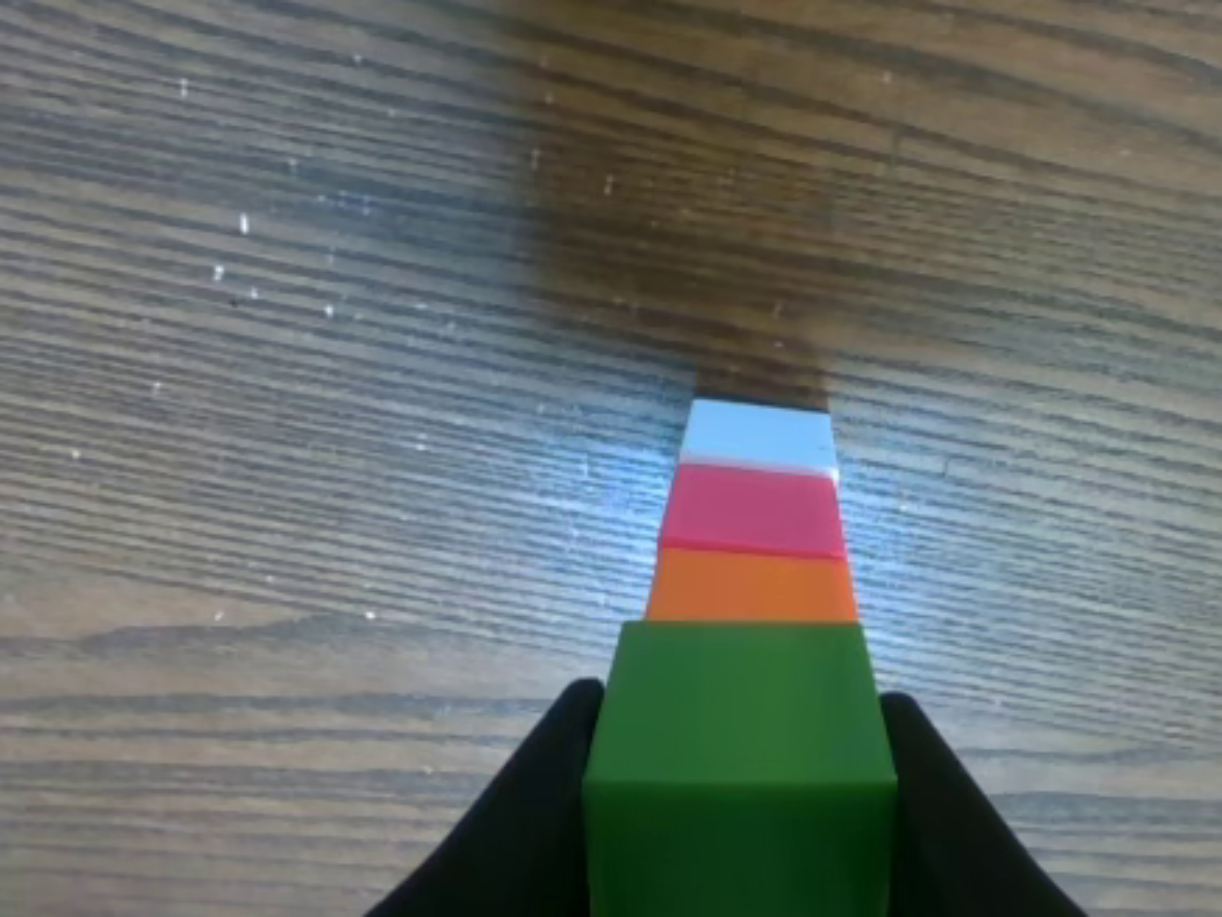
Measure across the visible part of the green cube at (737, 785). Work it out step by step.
True size: about 2.4 cm
Edges: (585, 785), (893, 785)
Size in the image = 893 - 585 = 308 px
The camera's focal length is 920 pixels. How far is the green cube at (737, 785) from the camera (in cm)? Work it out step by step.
Distance = focal length * true size / size in the image = 920 * 2.4 / 308 = 7.2 cm
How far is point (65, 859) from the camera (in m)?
0.220
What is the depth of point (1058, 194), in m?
0.154
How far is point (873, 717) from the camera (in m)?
0.080
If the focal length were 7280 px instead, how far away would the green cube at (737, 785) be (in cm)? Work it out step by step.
Distance = focal length * true size / size in the image = 7280 * 2.4 / 308 = 56.7 cm
